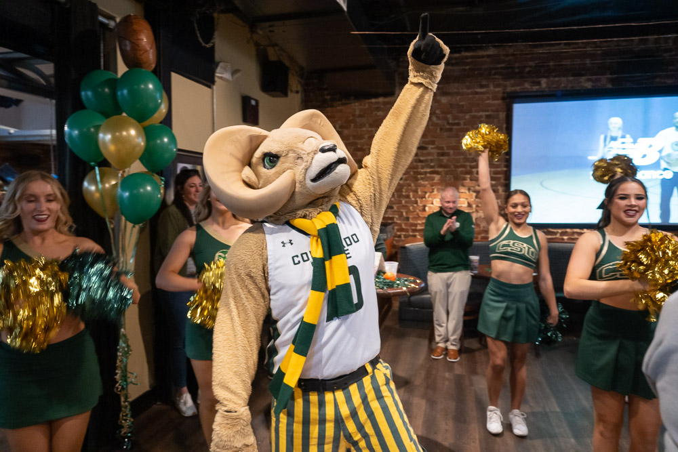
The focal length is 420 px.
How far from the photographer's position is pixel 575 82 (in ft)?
17.5

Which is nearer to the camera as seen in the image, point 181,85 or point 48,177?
point 48,177

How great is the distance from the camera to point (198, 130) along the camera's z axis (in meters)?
3.61

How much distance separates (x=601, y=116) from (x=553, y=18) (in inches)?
59.0

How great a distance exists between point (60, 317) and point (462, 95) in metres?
5.26

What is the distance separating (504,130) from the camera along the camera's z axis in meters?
5.53

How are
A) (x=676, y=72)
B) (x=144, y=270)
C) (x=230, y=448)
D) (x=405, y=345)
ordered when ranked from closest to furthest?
(x=230, y=448), (x=144, y=270), (x=405, y=345), (x=676, y=72)

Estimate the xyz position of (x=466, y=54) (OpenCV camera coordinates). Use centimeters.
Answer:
(169, -227, 556)

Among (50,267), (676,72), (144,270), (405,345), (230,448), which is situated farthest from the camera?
(676,72)

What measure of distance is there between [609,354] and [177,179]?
2.81 metres

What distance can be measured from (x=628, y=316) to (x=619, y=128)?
4225mm

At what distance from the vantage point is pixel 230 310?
1268 millimetres

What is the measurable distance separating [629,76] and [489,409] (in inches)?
186

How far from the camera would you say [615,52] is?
206 inches

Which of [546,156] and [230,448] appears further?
[546,156]

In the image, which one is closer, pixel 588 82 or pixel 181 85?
pixel 181 85

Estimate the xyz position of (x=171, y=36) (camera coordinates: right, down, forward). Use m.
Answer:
(-1.22, -1.39, 3.06)

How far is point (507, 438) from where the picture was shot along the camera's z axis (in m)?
2.64

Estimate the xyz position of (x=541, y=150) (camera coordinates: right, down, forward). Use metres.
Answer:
(2.60, -0.98, 5.40)

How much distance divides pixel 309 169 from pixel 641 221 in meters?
5.57

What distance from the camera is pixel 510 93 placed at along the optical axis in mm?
5449

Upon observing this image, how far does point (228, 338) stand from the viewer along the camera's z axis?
124cm

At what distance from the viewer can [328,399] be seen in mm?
1259
